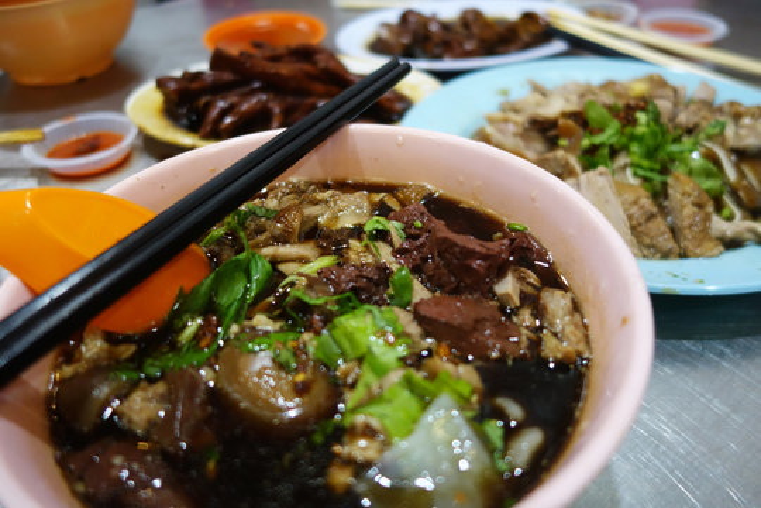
the green leafy vegetable located at (x=200, y=304) z-depth:
22.0cm
camera depth of the white plate located at (x=181, y=137):
35.8cm
depth excess of the small glass sauce dish located at (x=83, y=144) over the spot at (x=462, y=359):
17.2cm
dist the orange plastic bowl located at (x=265, y=30) to the white plate located at (x=181, y=137):
17.1cm
nearest pick (the spot at (x=591, y=342), the orange plastic bowl located at (x=265, y=30)):
the spot at (x=591, y=342)
the spot at (x=64, y=369) distance from viewpoint:
20.7cm
